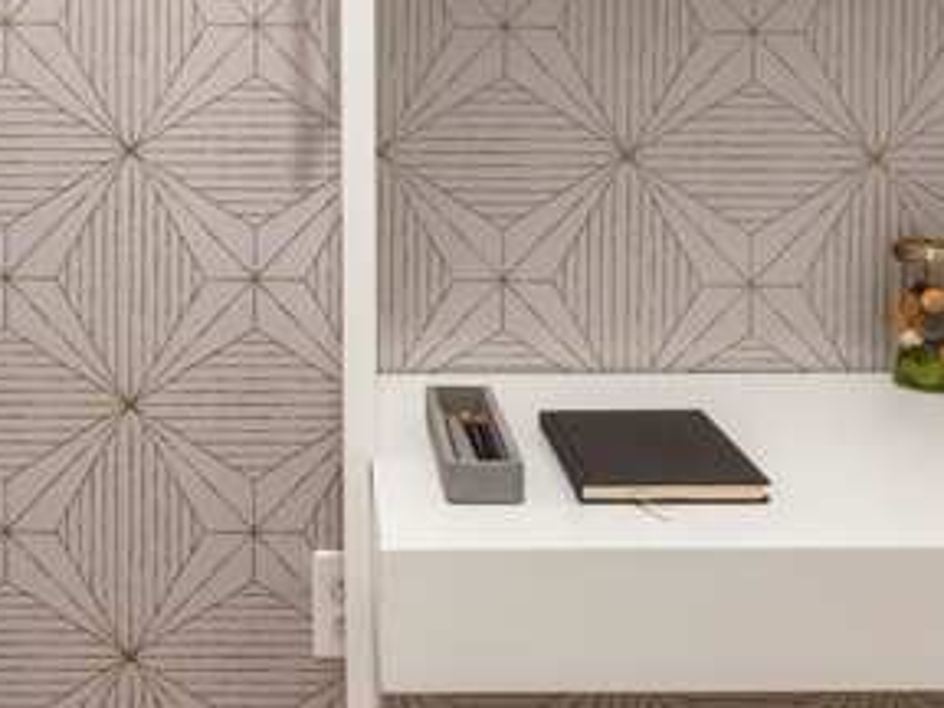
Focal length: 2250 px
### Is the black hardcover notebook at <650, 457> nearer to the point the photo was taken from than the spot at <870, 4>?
Yep.

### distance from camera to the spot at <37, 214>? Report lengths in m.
About 2.085 m.

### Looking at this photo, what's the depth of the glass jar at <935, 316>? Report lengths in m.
About 1.991 m.

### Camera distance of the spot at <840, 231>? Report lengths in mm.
About 2075 mm.

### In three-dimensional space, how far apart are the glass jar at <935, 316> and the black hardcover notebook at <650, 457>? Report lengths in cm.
About 40.3 cm.

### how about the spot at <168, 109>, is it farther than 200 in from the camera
Nope.

